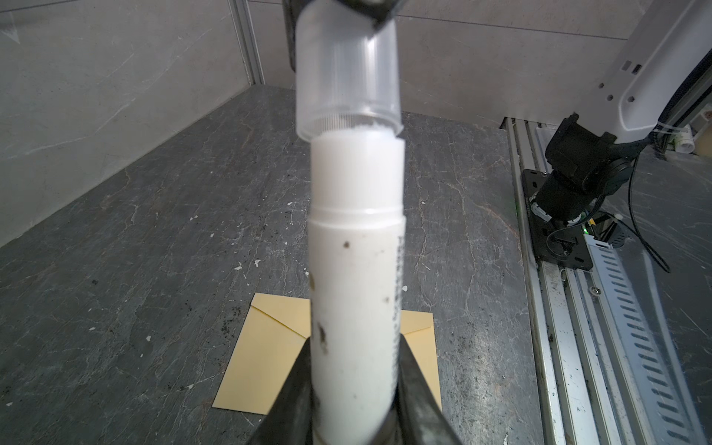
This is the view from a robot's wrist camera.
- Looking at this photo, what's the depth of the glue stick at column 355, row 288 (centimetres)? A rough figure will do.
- 6 cm.
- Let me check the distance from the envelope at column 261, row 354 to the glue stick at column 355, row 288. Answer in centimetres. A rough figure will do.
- 27 cm.
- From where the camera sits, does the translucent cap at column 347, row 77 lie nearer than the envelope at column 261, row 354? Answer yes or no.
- Yes.
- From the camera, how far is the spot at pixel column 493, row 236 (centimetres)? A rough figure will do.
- 38 cm.
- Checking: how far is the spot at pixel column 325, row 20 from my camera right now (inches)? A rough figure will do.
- 2 in.
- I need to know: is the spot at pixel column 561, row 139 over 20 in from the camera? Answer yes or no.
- No.
